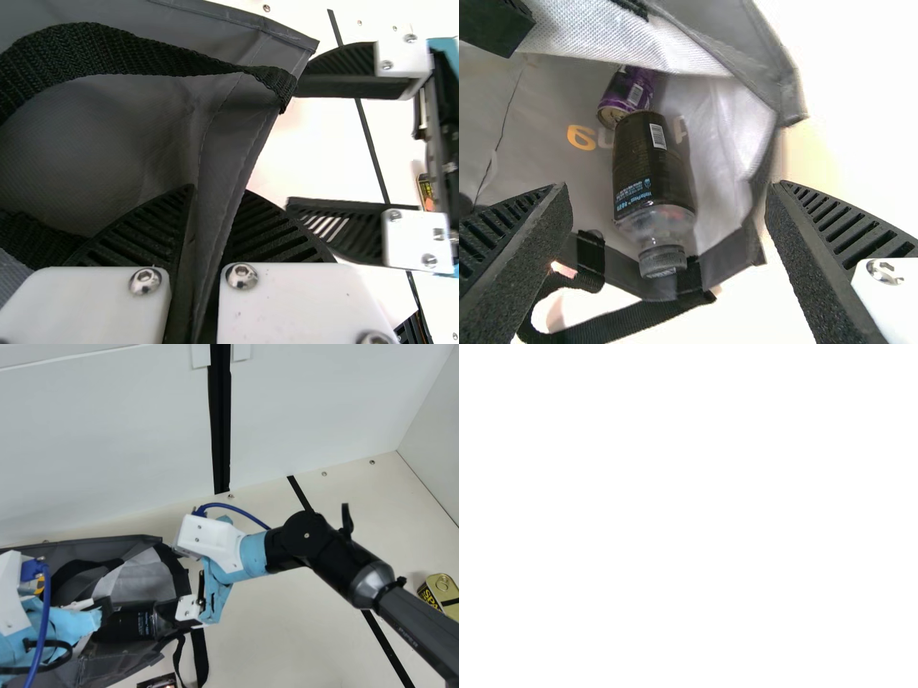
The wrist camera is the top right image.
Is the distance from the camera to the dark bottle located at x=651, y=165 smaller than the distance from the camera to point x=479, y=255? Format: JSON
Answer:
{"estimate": false}
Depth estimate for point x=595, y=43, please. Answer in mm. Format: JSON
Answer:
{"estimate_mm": 135}
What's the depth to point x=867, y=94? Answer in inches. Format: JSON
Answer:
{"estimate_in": 13.0}
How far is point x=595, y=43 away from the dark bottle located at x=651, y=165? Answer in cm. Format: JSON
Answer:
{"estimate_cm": 14.0}
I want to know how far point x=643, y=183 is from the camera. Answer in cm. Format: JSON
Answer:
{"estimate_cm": 25.3}
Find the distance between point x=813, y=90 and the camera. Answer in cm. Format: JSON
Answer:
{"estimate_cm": 38.8}
